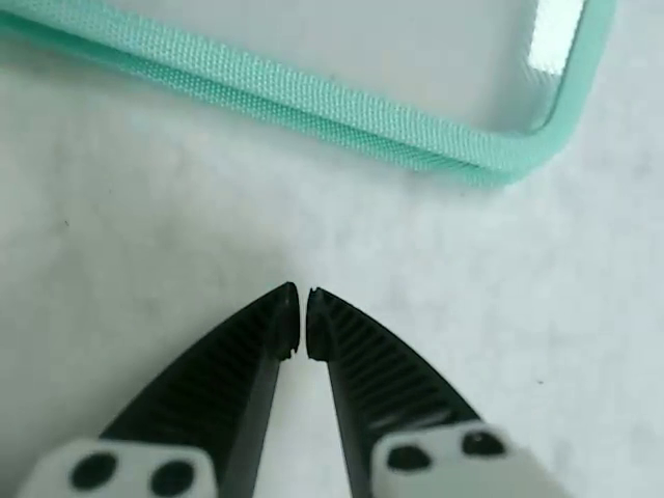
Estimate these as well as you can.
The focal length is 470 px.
> Under 10 inches from the camera, the point at (x=105, y=173)?
A. Yes B. No
A.
> Out of the point at (x=644, y=328) and the point at (x=159, y=356), which is closer in?
A. the point at (x=644, y=328) B. the point at (x=159, y=356)
B.
> What's the 3D distance the pouch seen at (x=342, y=53) to the point at (x=236, y=267)?
A. 1.7 inches B. 3.1 inches
B.
> Taking depth into account, what's the distance between the point at (x=644, y=328) and the point at (x=231, y=276)?
A. 5.8 inches B. 8.4 inches
A.
